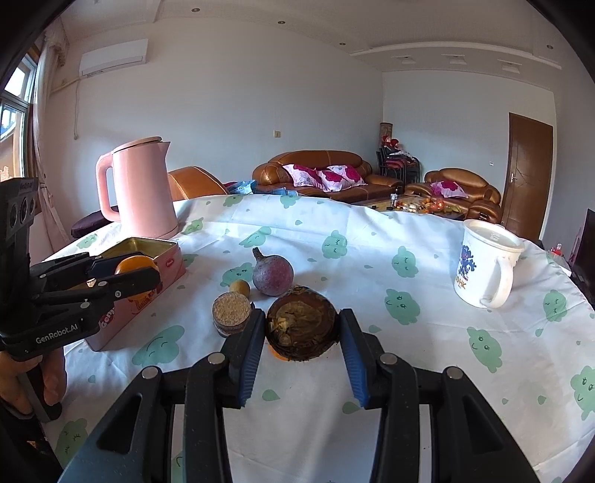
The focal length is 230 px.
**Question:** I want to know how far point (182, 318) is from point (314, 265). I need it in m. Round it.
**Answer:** 0.20 metres

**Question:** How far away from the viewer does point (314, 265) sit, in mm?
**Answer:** 333 millimetres

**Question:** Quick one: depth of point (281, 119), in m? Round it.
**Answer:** 2.71 metres

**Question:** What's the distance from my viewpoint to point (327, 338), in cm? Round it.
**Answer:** 10 centimetres

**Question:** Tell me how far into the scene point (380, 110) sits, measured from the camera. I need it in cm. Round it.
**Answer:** 380 centimetres

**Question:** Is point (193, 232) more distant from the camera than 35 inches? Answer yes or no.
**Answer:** no

